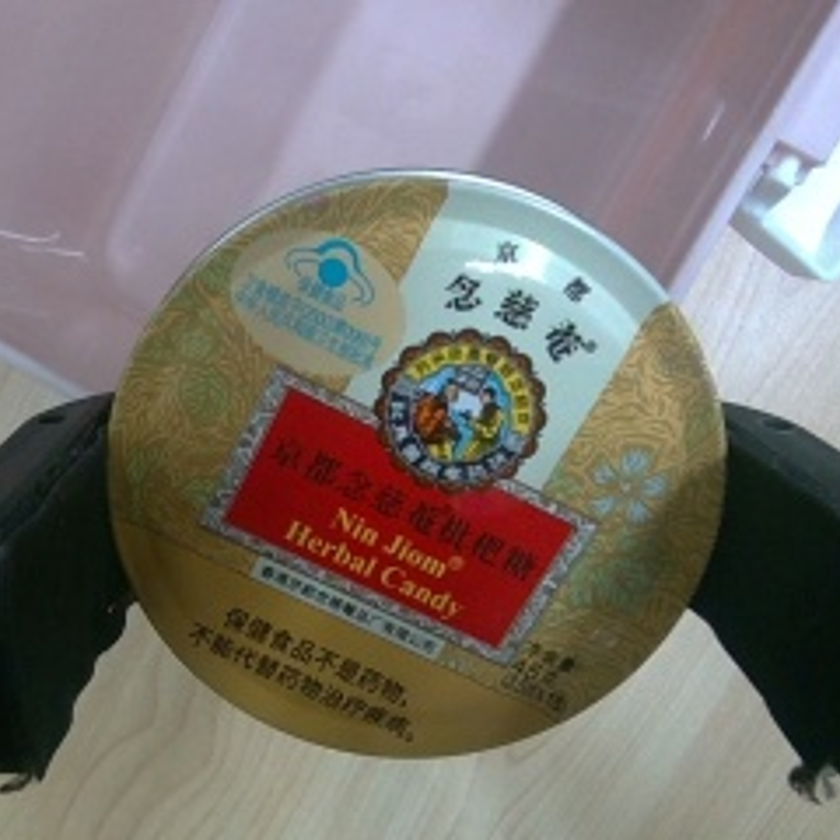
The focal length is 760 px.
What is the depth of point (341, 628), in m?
0.09
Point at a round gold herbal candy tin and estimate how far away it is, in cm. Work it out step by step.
Position in the image: (418, 460)
Opposite edges: (110, 463), (722, 463)
Apparent size = 722 − 110 = 612 px
True size ≈ 6.9 cm
Depth = focal length × true size / apparent size = 760 × 6.9 / 612 = 8.6 cm
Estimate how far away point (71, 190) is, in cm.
23.2
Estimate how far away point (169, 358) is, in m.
0.08
